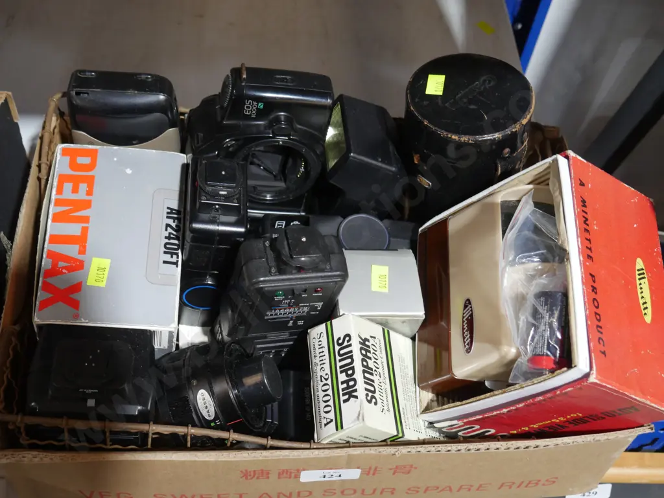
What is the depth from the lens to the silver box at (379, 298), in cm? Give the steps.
Edges: (335, 311), (424, 311)
Actual size parallel to the image plane ≈ 6.7 cm
Size in pixels = 424 − 335 = 89 px
Focal length ≈ 840 px
Depth = focal length × actual size ÷ size in pixels = 840 × 6.7 ÷ 89 = 63.2 cm
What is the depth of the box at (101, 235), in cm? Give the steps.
Edges: (156, 151), (156, 348)
Actual size parallel to the image plane ≈ 14.5 cm
Size in pixels = 348 − 151 = 197 px
Depth = focal length × actual size ÷ size in pixels = 840 × 14.5 ÷ 197 = 61.8 cm
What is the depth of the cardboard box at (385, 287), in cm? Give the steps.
Edges: (335, 311), (424, 311)
Actual size parallel to the image plane ≈ 6.7 cm
Size in pixels = 424 − 335 = 89 px
Depth = focal length × actual size ÷ size in pixels = 840 × 6.7 ÷ 89 = 63.2 cm
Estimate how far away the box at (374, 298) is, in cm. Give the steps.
Edges: (335, 310), (424, 310)
Actual size parallel to the image plane ≈ 6.7 cm
Size in pixels = 424 − 335 = 89 px
Depth = focal length × actual size ÷ size in pixels = 840 × 6.7 ÷ 89 = 63.2 cm
